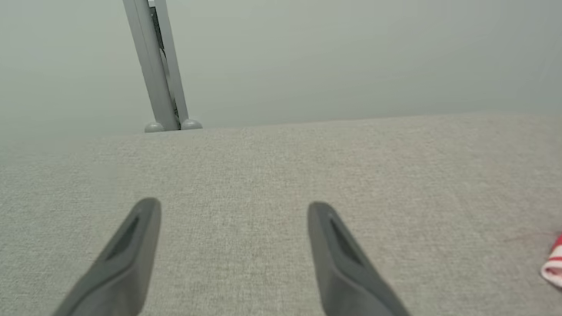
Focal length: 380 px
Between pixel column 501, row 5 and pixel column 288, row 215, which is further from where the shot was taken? Pixel column 501, row 5
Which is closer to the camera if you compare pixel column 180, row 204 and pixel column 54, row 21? Pixel column 180, row 204
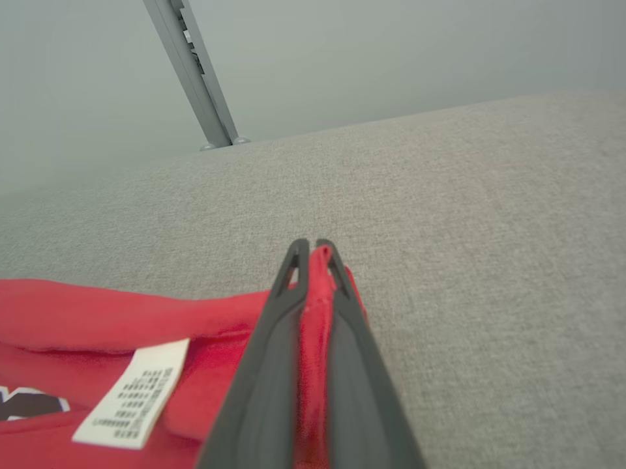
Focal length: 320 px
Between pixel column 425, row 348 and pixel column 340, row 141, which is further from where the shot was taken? Pixel column 340, row 141
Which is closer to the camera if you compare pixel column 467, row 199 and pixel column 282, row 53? Pixel column 467, row 199
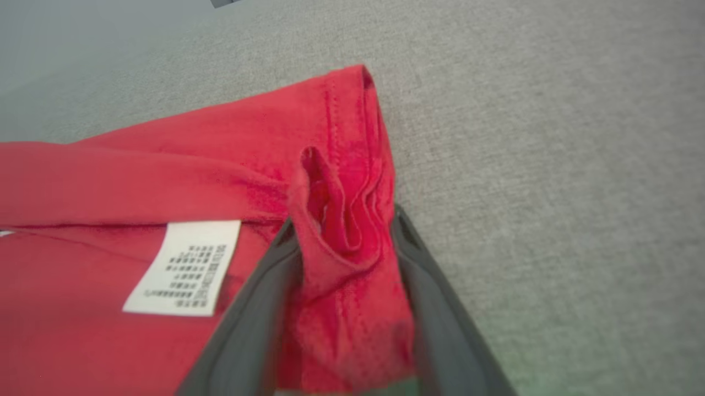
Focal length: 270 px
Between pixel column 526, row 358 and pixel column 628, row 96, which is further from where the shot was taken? Pixel column 628, row 96
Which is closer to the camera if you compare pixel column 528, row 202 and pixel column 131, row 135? Pixel column 528, row 202
